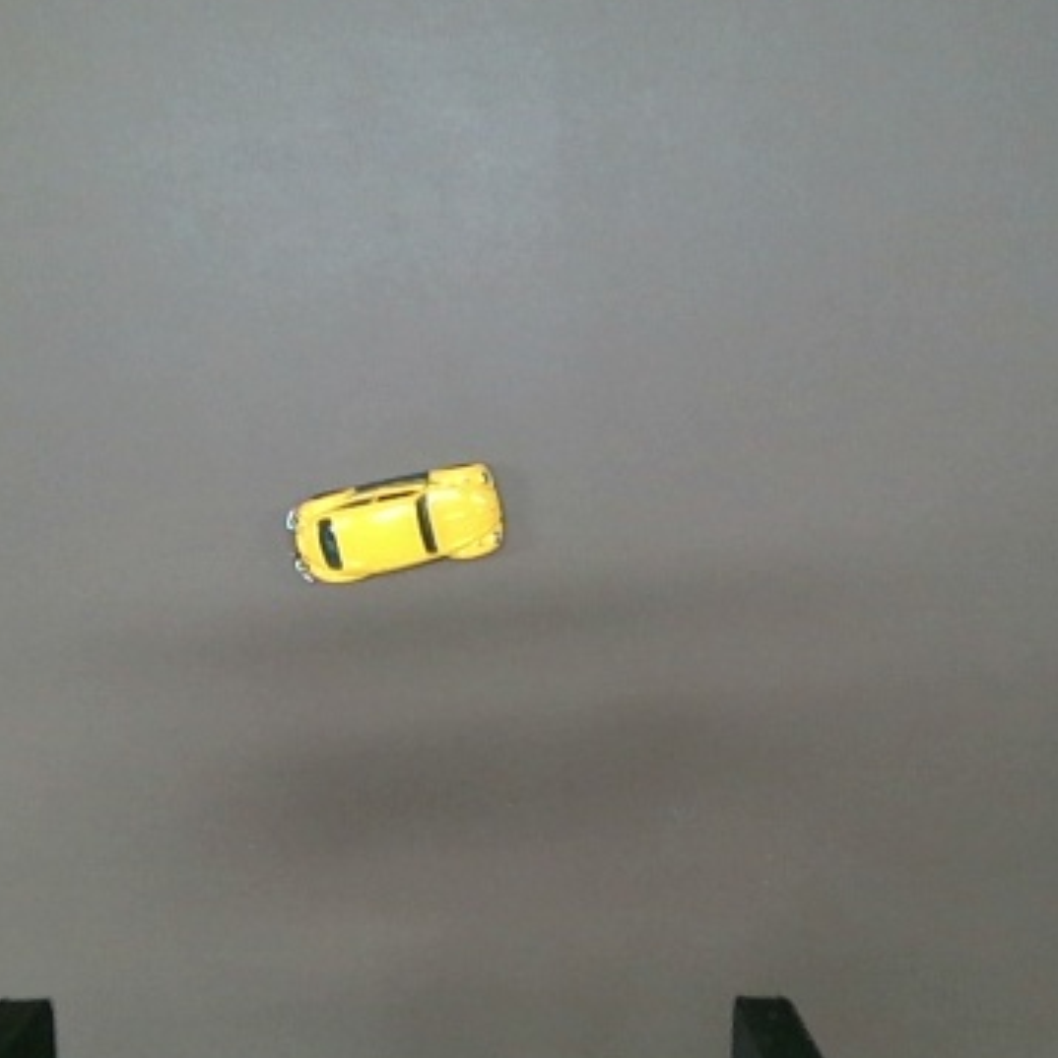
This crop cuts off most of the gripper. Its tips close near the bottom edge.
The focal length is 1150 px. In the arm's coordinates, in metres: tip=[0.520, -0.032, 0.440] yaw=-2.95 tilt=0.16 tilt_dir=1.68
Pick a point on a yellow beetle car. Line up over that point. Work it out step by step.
Yellow beetle car: pixel (418, 518)
Spot straight below the gripper: (459, 502)
Gap right in the image ≈ -0.021 m
Gap up in the image ≈ -0.007 m
Image right, in the arm's axes = (cos(yaw), sin(yaw)) = (cos(-2.95), sin(-2.95)) = (-0.982, -0.190)
Image up, in the arm's axes = (-sin(yaw), cos(yaw)) = (0.190, -0.982)
Move = gap right × image right + gap up × image up = -0.021 × (-0.982, -0.190) + (-0.007) × (0.190, -0.982) = (0.019, 0.011) m
Goal = tip + move = (0.520, -0.032) + (0.019, 0.011) = (0.539, -0.021) m
Length of the move = √(0.019² + 0.011²) = 0.022 m
Lined up to begin with (within 0.02 m)? 0.022 ≥ 0.02, so no
